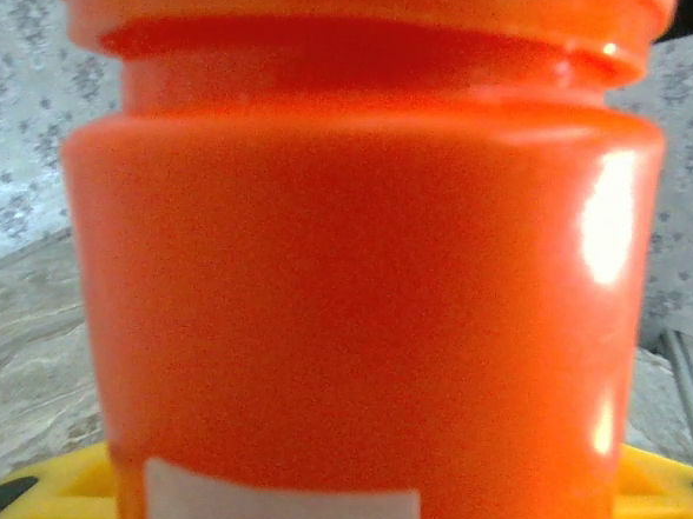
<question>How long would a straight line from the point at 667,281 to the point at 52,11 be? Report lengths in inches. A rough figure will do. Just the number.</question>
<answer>31</answer>
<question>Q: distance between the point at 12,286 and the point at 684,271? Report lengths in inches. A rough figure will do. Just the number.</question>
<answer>31</answer>
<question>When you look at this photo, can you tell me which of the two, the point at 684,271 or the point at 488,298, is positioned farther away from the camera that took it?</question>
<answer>point at 684,271</answer>
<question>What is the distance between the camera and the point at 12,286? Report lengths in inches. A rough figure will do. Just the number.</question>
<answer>18</answer>
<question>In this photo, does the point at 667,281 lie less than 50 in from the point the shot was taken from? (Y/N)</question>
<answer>Y</answer>
